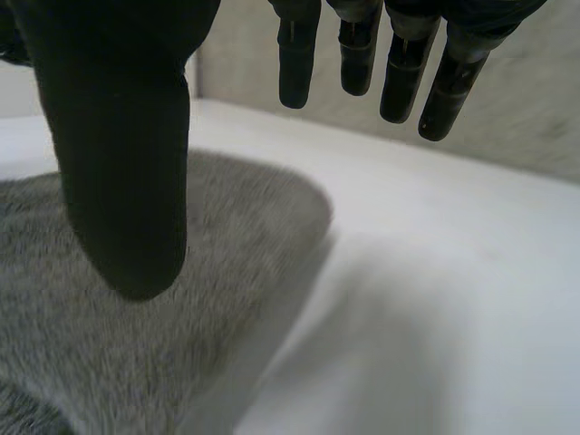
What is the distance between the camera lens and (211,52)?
0.876 metres

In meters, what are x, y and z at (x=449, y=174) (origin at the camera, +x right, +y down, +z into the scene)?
(0.242, -0.060, 0.530)

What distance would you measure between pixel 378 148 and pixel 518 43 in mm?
251

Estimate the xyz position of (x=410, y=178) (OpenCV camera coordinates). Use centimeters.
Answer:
(17.3, -5.0, 49.8)

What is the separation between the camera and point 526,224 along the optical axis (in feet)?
1.311

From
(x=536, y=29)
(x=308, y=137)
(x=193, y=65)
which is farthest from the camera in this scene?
(x=193, y=65)

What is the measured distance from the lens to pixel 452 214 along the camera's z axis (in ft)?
1.326

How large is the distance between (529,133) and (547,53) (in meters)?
0.113

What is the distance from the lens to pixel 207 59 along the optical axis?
0.892 meters

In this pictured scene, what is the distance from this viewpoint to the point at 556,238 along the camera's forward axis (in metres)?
0.376

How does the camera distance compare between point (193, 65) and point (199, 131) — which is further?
point (193, 65)

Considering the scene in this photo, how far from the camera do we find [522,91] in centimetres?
53.7

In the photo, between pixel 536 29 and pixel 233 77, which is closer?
pixel 536 29

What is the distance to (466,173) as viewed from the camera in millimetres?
539

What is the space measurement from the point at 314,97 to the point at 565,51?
0.421m

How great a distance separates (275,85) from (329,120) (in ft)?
0.515

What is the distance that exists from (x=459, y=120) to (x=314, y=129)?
264 mm

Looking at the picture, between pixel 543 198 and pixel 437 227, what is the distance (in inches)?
8.20

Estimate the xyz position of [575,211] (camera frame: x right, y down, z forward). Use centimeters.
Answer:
(36.1, -0.4, 44.2)

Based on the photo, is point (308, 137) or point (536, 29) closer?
point (536, 29)

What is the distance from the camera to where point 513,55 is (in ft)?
1.741

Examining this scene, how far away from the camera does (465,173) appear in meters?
0.539

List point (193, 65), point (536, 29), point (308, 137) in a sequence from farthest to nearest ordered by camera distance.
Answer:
point (193, 65) → point (308, 137) → point (536, 29)
